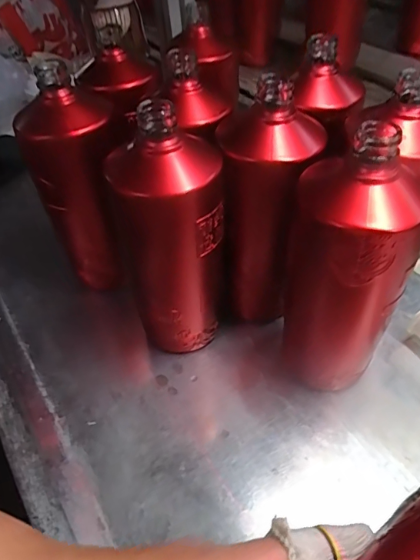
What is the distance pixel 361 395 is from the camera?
0.374 metres

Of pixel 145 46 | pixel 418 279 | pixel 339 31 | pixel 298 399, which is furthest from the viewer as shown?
pixel 145 46

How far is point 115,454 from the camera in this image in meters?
0.345

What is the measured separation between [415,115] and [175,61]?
0.661ft

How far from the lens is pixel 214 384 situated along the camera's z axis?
386 millimetres

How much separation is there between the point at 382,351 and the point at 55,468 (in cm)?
29.7

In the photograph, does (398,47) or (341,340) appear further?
(398,47)

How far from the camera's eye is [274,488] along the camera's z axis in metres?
0.323

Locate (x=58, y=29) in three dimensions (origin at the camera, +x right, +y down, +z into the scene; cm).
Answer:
(-35.7, -59.2, 102.3)

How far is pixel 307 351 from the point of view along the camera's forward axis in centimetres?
36.0

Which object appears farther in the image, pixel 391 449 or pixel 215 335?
pixel 215 335

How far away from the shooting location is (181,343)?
396mm

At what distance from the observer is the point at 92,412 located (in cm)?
37.2

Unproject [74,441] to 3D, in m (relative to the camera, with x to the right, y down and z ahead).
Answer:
(-0.111, 0.132, 0.353)

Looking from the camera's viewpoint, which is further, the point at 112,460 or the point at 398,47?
the point at 398,47

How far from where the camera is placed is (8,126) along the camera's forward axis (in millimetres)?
740

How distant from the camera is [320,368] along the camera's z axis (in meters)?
0.354

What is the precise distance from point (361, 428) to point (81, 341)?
10.66 inches

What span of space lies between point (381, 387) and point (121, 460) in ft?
0.753

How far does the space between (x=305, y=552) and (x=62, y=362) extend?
289 mm

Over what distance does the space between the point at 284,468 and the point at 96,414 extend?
6.36 inches

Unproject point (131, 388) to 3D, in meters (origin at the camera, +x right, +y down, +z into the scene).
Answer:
(-0.070, 0.097, 0.386)

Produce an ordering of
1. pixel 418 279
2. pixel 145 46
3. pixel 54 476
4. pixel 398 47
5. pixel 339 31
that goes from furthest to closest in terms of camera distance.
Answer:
pixel 398 47 → pixel 145 46 → pixel 339 31 → pixel 418 279 → pixel 54 476
